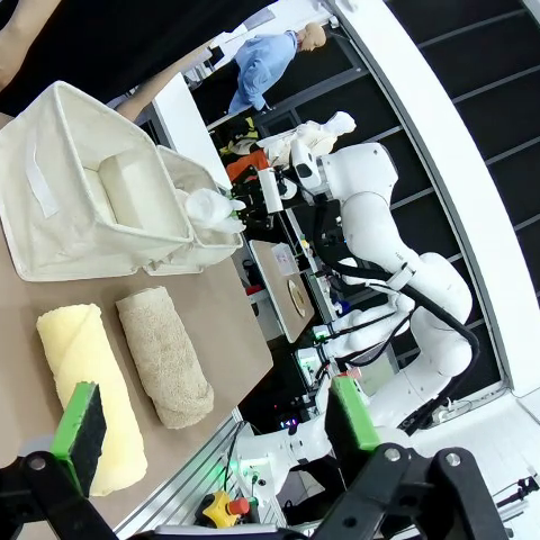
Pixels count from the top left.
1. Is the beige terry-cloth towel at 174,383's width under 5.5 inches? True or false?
true
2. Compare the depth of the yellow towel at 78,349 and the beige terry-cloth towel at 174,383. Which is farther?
the beige terry-cloth towel
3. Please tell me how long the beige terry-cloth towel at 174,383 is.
about 8.1 inches
